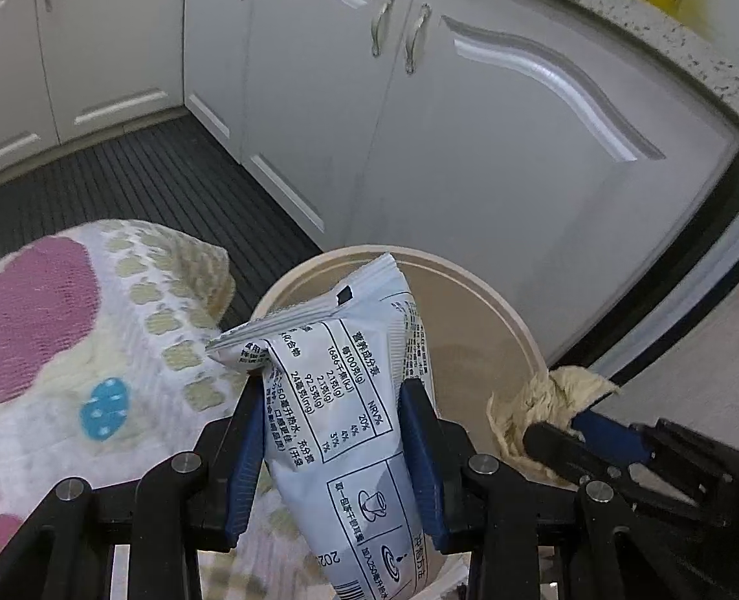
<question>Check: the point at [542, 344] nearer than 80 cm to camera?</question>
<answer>yep</answer>
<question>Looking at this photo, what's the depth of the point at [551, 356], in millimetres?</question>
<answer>Around 541 mm.</answer>
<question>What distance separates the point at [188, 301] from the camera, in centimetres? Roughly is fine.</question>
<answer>Maybe 23 cm.</answer>
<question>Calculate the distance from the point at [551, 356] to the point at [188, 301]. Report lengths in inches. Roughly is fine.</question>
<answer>The distance is about 20 in.</answer>
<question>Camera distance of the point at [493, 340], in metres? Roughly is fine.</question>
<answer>It's roughly 0.39 m from the lens.</answer>
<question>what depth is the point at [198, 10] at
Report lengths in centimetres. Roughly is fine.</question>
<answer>It's 83 cm away.</answer>
